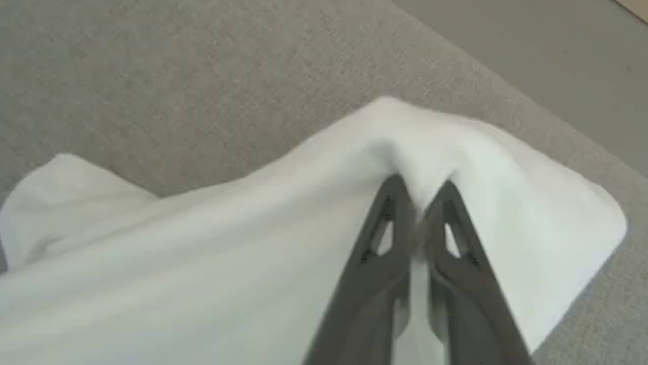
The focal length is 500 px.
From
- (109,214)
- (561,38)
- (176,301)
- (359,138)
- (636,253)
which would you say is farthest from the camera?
(561,38)

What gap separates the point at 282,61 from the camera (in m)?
0.219

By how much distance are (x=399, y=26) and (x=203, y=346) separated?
160mm

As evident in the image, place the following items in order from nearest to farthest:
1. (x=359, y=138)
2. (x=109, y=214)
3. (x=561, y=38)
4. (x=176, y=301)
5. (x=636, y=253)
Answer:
(x=359, y=138) → (x=176, y=301) → (x=109, y=214) → (x=636, y=253) → (x=561, y=38)

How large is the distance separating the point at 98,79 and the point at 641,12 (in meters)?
0.699

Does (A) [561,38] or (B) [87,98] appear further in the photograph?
(A) [561,38]

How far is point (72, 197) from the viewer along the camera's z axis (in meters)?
0.187

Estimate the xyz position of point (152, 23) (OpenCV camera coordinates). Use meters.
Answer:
(-0.072, -0.068, 0.220)

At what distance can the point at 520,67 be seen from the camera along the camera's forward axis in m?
0.615

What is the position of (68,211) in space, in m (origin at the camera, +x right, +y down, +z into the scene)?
(-0.085, 0.009, 0.182)

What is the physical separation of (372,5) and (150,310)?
0.162m

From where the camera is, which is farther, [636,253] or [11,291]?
[636,253]

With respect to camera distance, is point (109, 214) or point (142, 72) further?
point (142, 72)

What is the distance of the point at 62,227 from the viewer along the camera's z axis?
179 millimetres

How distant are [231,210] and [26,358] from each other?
0.232ft

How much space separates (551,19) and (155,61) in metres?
0.593

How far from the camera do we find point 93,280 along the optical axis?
0.157 m

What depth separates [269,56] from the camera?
219 millimetres

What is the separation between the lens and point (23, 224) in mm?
183

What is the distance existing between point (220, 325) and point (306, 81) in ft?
0.351

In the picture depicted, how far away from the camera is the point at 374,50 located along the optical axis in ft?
0.741

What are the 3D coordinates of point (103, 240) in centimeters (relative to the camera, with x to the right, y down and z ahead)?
(-6.3, 1.6, 15.7)

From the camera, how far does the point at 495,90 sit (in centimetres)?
22.5
